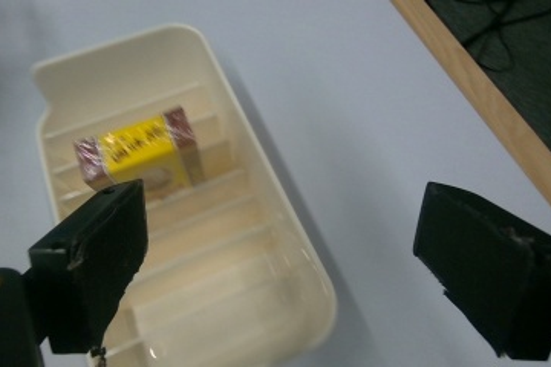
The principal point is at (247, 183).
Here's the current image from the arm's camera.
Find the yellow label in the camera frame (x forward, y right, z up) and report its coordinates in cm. (16.7, -5.5, 1.6)
